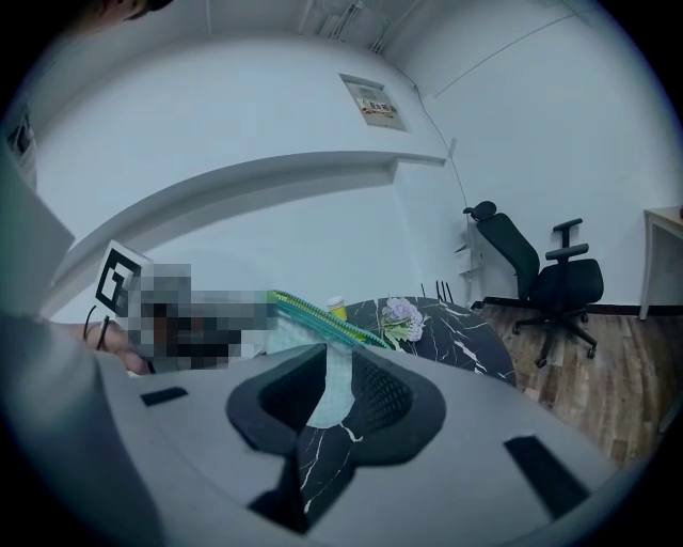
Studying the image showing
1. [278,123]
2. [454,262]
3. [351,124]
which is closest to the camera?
[278,123]

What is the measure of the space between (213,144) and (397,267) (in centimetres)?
118.2

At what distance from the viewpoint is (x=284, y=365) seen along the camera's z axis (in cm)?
7.2

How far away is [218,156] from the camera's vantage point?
0.48m

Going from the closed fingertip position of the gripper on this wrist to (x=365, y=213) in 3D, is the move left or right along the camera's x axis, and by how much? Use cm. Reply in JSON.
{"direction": "right", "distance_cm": 15.0}

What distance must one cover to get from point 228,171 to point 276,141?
245 mm

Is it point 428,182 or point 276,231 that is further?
point 428,182

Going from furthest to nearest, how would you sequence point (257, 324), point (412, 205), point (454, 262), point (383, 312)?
point (454, 262), point (412, 205), point (383, 312), point (257, 324)

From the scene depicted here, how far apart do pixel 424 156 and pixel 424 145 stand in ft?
0.35

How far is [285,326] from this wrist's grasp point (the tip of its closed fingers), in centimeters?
9.7

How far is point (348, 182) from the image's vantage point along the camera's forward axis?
900 mm

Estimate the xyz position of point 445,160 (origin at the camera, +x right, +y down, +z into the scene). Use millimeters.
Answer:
(948, -984, 1166)

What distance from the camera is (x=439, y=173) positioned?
1149 millimetres

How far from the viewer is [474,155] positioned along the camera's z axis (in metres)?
0.96

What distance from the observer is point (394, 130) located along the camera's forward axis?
877 mm

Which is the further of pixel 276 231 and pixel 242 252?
pixel 276 231

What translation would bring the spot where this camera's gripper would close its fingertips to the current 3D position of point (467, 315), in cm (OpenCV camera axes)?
(37.4, 8.5, 28.5)

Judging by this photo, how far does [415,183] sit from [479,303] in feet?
4.37

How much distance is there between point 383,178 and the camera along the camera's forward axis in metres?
1.02

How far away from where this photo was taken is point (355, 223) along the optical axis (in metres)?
0.91

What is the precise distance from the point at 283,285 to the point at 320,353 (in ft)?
2.26

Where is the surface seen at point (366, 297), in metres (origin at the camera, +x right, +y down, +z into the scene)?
(0.144, 0.170, 0.925)

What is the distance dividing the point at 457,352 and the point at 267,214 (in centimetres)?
86.8

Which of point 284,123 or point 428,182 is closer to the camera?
point 284,123

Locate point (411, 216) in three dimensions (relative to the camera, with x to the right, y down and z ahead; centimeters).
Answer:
(47.5, -35.5, 102.6)

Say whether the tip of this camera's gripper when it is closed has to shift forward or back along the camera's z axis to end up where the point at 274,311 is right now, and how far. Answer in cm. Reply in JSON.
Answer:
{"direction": "forward", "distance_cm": 7.1}

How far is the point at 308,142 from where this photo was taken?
63.8 centimetres
